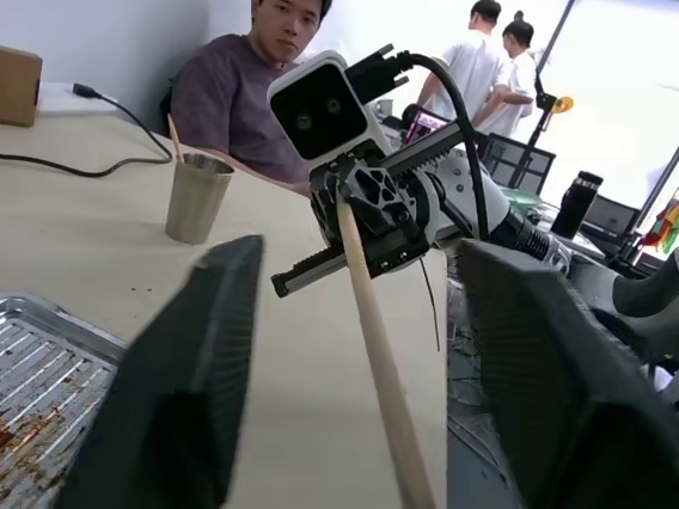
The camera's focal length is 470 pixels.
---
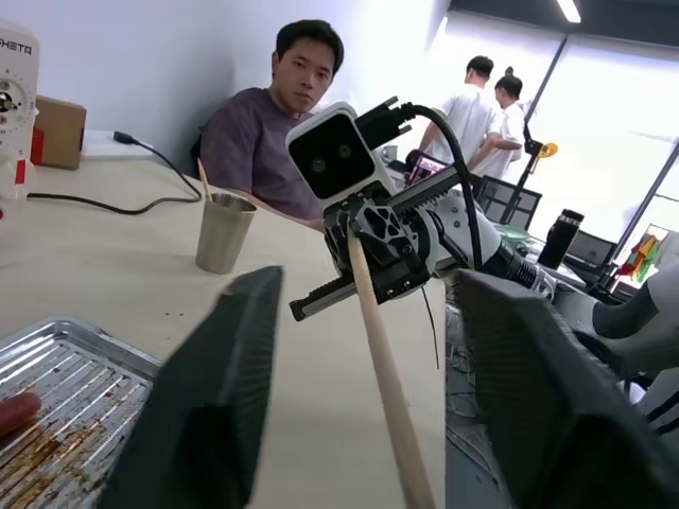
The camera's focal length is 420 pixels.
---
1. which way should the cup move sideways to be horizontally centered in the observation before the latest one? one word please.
right
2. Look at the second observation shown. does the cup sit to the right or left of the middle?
left
